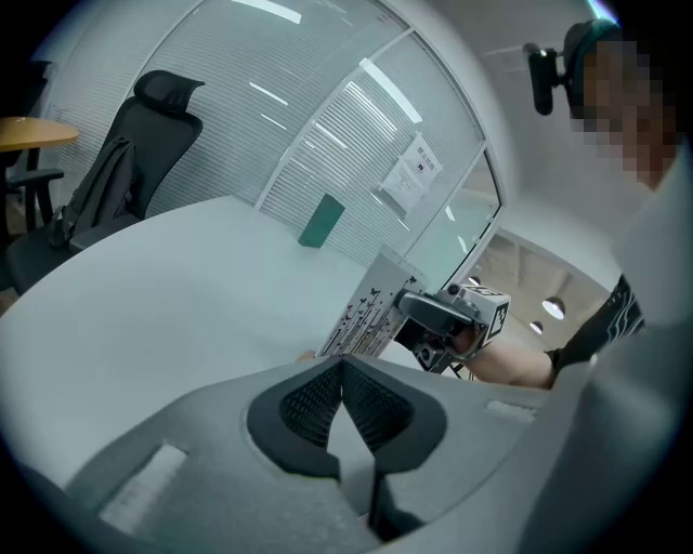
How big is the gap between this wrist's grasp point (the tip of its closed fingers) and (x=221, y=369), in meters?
0.172

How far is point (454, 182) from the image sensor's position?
3.667ft

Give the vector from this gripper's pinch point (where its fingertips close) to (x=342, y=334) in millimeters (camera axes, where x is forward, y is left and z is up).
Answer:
(61, 11, -12)

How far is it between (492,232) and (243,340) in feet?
8.272

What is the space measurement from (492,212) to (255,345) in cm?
253.1

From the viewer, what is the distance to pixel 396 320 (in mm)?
191

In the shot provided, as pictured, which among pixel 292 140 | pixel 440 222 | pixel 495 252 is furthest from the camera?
pixel 495 252

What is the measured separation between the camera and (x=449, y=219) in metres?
1.339

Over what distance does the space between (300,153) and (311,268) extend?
2.137 feet

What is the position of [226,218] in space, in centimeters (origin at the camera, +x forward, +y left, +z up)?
(48.3, 41.4, 19.9)

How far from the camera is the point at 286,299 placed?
0.352 m

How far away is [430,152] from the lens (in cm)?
92.7

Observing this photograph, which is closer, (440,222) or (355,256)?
(355,256)

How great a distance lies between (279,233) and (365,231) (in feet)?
1.935

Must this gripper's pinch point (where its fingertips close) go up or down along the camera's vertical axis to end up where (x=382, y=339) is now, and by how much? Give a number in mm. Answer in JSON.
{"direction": "down", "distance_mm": 28}

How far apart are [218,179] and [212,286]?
0.791m

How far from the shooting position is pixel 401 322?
0.642ft

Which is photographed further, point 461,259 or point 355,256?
point 461,259

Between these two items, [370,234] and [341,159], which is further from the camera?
[370,234]

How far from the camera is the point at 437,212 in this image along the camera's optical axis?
1209mm

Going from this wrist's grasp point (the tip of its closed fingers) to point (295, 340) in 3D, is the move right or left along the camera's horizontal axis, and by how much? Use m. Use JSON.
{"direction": "left", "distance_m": 0.097}

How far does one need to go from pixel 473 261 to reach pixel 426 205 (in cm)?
117.4

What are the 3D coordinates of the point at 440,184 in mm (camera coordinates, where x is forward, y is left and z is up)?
(1086, -747, 713)

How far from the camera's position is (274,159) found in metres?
0.707

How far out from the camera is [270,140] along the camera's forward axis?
0.651 meters

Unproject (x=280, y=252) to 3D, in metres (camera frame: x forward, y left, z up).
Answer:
(0.536, 0.220, 0.076)

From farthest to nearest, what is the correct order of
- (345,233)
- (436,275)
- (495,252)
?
(495,252) → (436,275) → (345,233)
